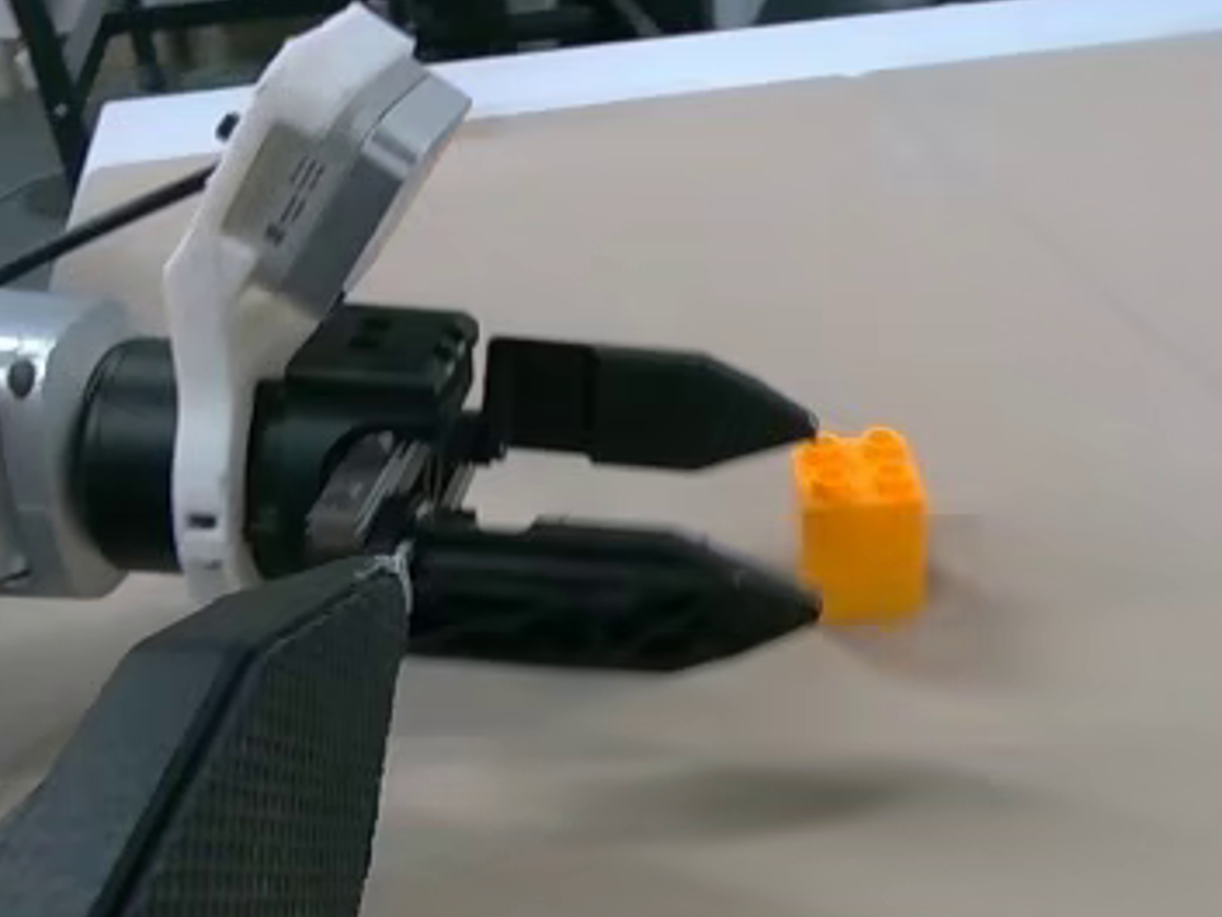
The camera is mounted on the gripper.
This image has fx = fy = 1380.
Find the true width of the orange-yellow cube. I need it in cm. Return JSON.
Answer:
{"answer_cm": 3.0}
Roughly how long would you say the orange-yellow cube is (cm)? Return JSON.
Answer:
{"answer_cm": 4.6}
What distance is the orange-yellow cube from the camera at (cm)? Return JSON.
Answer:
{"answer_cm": 32.8}
